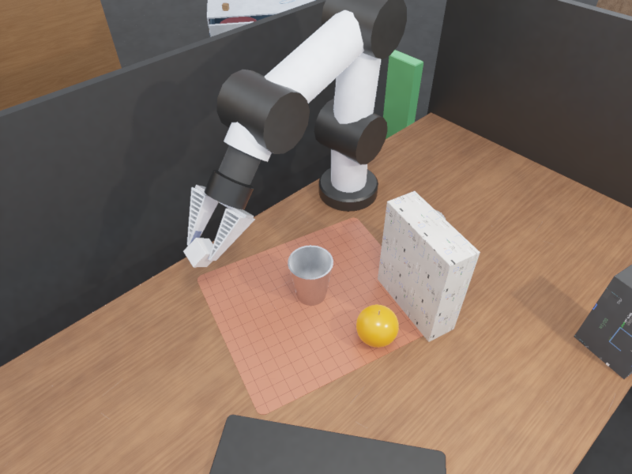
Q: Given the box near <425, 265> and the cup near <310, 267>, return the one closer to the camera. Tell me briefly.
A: Should be the box.
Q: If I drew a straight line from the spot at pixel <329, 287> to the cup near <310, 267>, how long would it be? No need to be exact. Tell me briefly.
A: Roughly 2 inches.
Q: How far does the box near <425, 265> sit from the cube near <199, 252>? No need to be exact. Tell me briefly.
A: Approximately 15 inches.
